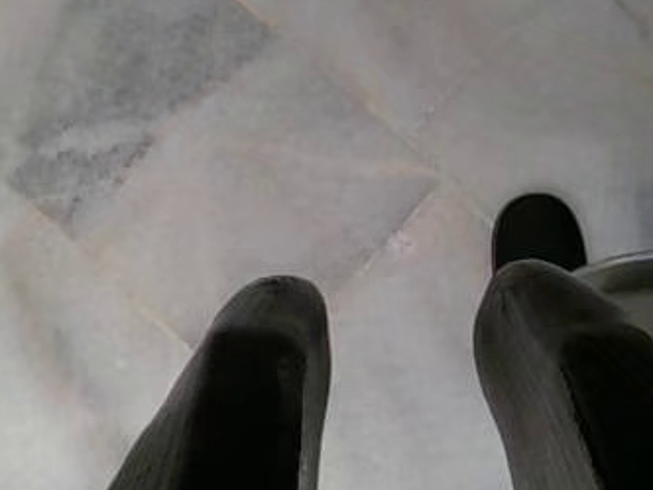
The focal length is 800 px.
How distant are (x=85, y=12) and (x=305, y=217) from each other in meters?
0.259

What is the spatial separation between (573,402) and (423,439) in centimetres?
60.5

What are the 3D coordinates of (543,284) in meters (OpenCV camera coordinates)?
(0.024, 0.004, 0.089)

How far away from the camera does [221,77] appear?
0.669 m

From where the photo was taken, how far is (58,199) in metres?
0.705

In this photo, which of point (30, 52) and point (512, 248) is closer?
point (512, 248)

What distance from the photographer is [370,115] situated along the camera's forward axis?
0.647m

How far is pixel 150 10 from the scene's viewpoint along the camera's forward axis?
67.8 centimetres

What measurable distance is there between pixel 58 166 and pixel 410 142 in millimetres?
306

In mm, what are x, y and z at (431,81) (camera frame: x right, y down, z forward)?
(84, -130, 637)

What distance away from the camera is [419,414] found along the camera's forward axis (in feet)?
2.138

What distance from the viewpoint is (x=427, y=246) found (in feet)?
2.115

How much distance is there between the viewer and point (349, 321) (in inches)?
25.99

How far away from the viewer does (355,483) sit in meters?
0.664

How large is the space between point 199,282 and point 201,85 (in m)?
0.165

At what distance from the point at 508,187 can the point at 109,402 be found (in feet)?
1.273

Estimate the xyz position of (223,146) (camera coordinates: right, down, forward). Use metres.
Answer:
(-0.086, -0.082, 0.673)

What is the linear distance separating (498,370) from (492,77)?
0.563m

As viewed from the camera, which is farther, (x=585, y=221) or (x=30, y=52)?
(x=30, y=52)

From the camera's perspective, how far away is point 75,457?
2.353 feet
